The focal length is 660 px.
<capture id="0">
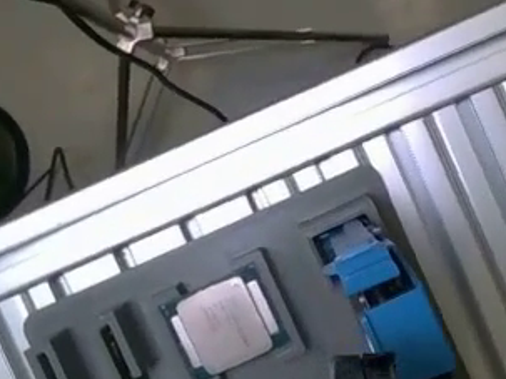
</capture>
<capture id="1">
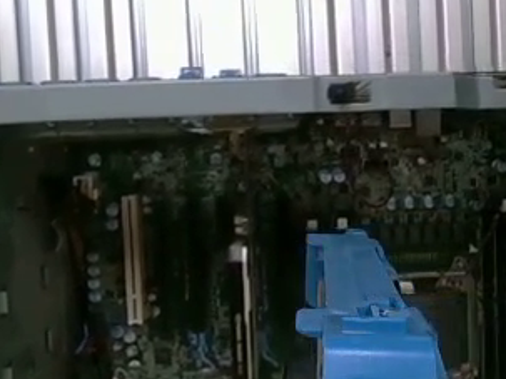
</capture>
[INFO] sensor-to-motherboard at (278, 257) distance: 45.4cm
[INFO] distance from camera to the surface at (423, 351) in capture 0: 19.0cm
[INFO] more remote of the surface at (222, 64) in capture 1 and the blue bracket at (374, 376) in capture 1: the surface at (222, 64) in capture 1
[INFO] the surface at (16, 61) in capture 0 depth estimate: 127.1cm
